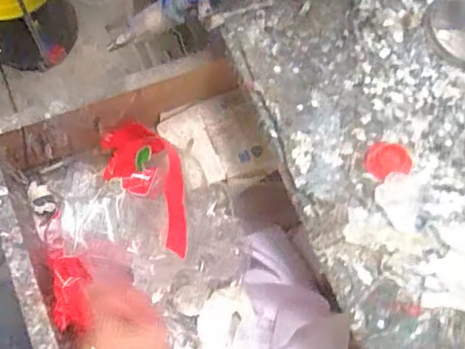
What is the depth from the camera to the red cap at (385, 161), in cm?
54.4
